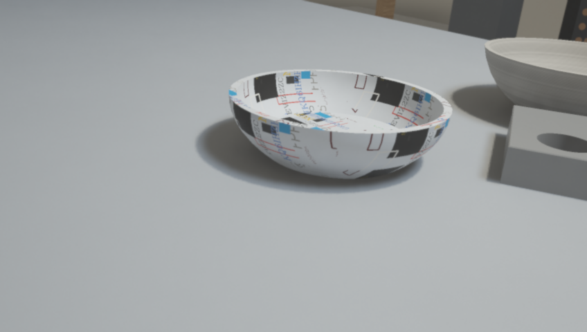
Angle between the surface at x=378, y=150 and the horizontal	71 degrees
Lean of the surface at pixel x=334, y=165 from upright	39 degrees
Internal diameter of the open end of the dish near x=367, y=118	103 mm
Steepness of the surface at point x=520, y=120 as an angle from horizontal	0 degrees
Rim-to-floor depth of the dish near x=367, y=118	22 mm
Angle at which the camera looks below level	23 degrees
